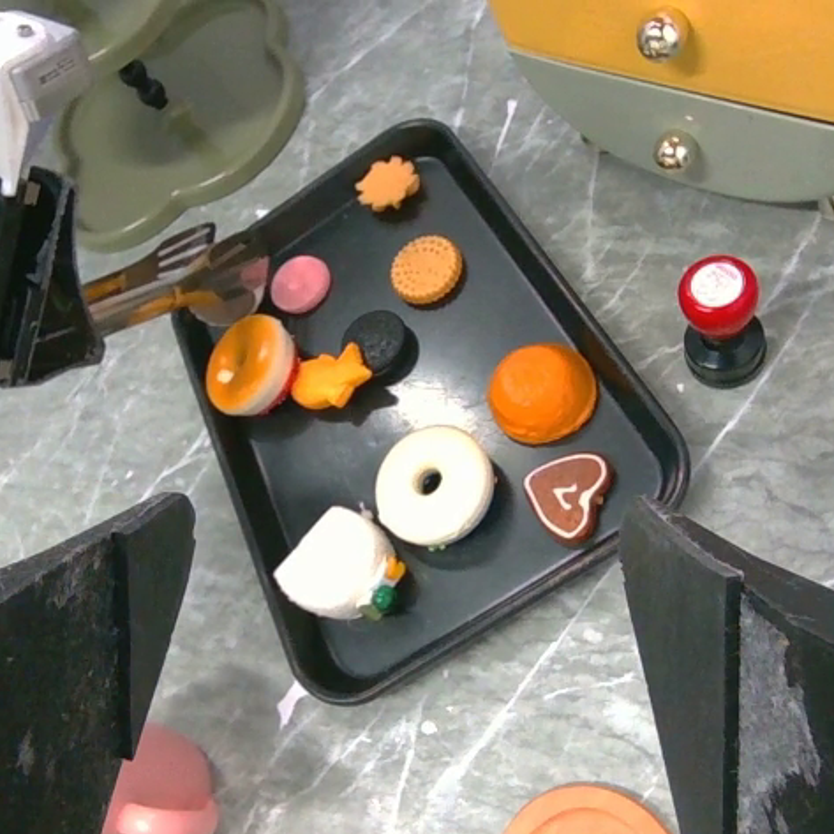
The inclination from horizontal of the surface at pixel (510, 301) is 0 degrees.
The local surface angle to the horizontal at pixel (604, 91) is 90 degrees.
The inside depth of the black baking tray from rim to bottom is 2.3 centimetres.
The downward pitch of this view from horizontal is 58 degrees.
